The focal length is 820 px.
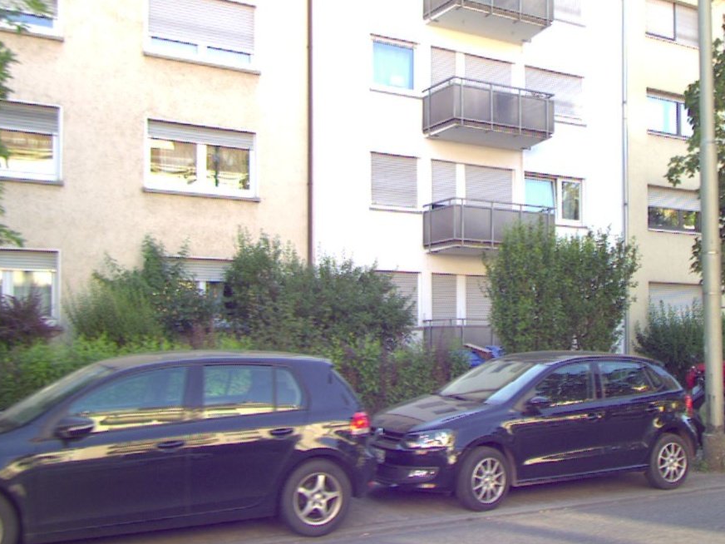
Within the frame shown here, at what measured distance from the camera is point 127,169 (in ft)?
56.6

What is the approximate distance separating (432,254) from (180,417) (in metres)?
14.5

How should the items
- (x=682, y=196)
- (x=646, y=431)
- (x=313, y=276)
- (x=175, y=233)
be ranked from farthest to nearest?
1. (x=682, y=196)
2. (x=175, y=233)
3. (x=313, y=276)
4. (x=646, y=431)

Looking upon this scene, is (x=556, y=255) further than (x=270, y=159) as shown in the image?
No

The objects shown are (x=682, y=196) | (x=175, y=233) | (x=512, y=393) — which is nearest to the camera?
(x=512, y=393)

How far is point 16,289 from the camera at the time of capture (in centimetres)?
1654

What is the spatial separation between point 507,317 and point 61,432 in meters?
8.26

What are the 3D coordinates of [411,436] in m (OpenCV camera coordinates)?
(0.47, 1.47, 7.52)

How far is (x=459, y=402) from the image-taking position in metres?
8.08

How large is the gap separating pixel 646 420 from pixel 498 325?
437cm

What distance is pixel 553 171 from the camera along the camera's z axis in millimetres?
22517

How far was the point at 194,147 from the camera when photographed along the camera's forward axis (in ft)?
59.3

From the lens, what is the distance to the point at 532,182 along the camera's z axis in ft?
74.0

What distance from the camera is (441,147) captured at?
20792 millimetres

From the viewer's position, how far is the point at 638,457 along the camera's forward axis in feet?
28.4

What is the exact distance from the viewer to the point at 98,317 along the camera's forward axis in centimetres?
1500

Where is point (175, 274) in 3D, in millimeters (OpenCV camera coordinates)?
(-3715, 54, 16666)

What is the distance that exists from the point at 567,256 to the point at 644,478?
17.2 ft

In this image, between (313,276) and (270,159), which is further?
(270,159)

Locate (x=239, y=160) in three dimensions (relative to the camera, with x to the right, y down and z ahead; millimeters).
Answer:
(-2736, -2398, 18732)

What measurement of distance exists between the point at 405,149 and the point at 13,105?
28.5 ft

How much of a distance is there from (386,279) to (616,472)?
7650 millimetres

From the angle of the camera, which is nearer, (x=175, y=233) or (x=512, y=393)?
(x=512, y=393)
